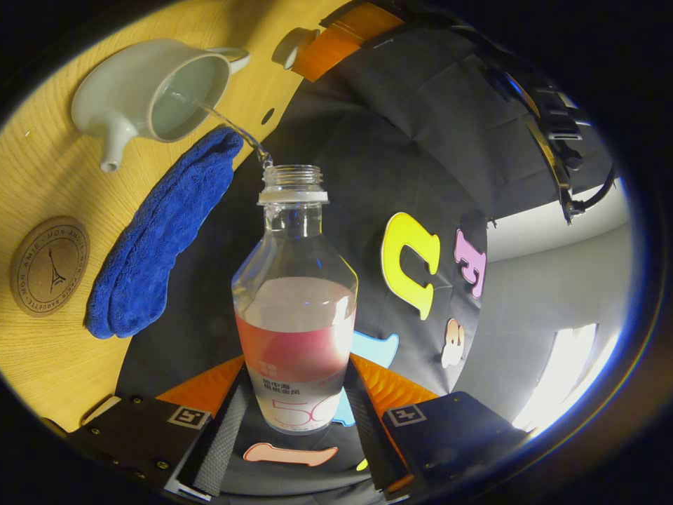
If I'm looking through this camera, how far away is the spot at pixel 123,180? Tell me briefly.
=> I'd say 11.9 centimetres.
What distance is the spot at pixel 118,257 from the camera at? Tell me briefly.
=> Around 14.1 centimetres.
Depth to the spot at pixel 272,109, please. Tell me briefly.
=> It's 40.8 centimetres away.
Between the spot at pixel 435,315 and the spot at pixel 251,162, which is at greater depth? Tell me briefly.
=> The spot at pixel 435,315 is further.
